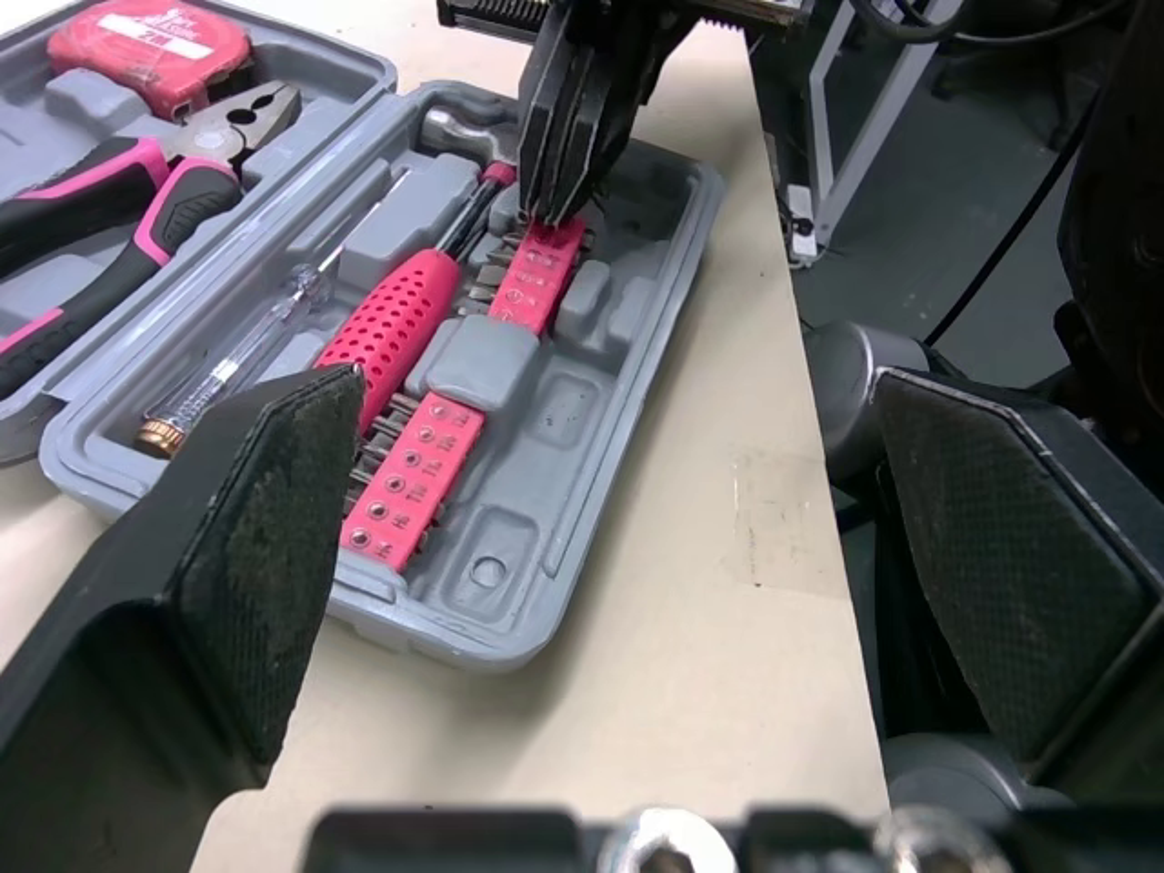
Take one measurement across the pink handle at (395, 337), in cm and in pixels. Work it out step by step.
Actual span ≈ 2.0 cm
Endpoints: (357, 308), (418, 354)
Span in pixels = √((418 − 357)² + (354 − 308)²) = 76 px
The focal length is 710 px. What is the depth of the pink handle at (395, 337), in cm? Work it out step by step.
Depth = focal length × actual span ÷ span in pixels = 710 × 2.0 ÷ 76 = 18.7 cm
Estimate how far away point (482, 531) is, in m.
0.169
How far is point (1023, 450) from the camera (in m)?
0.069
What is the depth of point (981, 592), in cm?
7.4
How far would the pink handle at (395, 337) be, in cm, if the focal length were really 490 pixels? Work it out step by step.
Depth = focal length × actual span ÷ span in pixels = 490 × 2.0 ÷ 76 = 12.9 cm
